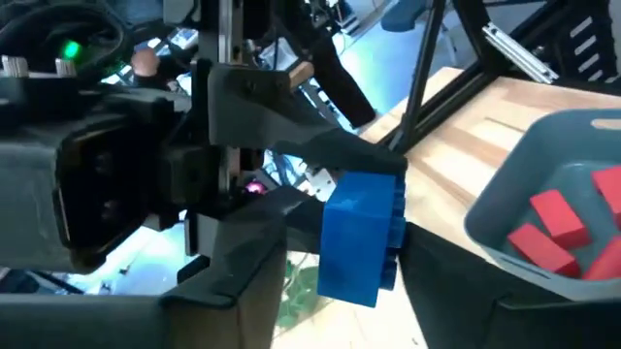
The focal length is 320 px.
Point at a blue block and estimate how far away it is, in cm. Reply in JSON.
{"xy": [363, 231], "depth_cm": 9.2}
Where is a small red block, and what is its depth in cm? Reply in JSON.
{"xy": [604, 269], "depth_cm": 29.1}
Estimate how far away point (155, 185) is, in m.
0.139
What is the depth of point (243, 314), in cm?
6.1
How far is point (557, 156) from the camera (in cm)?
39.3
